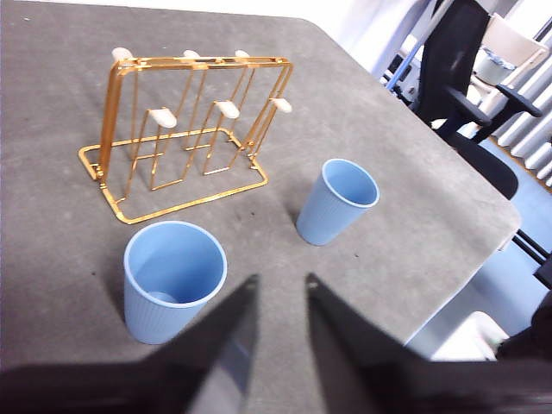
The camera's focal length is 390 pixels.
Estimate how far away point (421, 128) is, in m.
0.938
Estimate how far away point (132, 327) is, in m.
0.366
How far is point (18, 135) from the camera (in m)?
0.470
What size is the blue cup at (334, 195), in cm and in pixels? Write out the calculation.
True size ≈ 12.2 cm
Endpoints: (297, 227), (365, 170)
Size in the image = √((365 − 297)² + (227 − 170)²) = 89 px
